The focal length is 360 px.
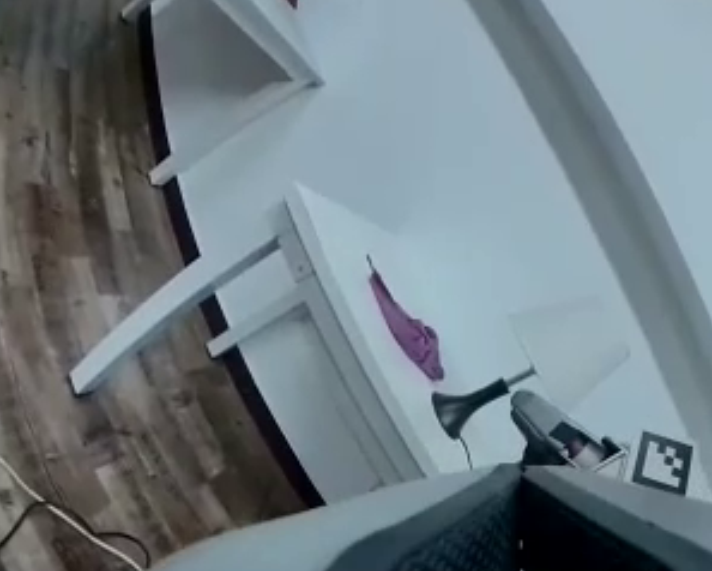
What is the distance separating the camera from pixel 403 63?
1.104m

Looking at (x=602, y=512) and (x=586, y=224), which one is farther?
(x=586, y=224)

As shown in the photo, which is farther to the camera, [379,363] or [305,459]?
[305,459]

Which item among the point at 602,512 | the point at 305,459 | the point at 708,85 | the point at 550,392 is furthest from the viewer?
the point at 305,459

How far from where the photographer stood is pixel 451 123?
3.433 ft

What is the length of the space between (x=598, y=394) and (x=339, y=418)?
80.8 centimetres

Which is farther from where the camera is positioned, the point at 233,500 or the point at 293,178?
the point at 293,178

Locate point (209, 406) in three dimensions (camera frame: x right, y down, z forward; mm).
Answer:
(-461, 358, 1152)

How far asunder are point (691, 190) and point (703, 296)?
304 millimetres

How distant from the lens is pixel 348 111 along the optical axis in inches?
45.66

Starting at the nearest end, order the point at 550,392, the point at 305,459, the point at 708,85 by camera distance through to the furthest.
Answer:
1. the point at 550,392
2. the point at 708,85
3. the point at 305,459

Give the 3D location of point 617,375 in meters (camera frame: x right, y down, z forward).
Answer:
(0.739, 0.278, 0.852)

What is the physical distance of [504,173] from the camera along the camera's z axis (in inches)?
38.91

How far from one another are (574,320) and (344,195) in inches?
32.33

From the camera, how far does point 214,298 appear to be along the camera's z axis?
1316 mm

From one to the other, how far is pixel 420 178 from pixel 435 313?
15.98 inches

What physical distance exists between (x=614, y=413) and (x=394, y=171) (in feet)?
3.317

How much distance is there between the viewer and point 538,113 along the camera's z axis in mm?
956

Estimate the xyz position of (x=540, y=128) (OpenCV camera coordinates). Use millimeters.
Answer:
(524, -493, 953)

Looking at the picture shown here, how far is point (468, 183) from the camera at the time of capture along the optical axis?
1025 mm

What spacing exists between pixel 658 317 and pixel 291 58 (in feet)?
4.464

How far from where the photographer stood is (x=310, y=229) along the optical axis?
556mm

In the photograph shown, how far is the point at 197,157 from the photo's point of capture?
134.9cm
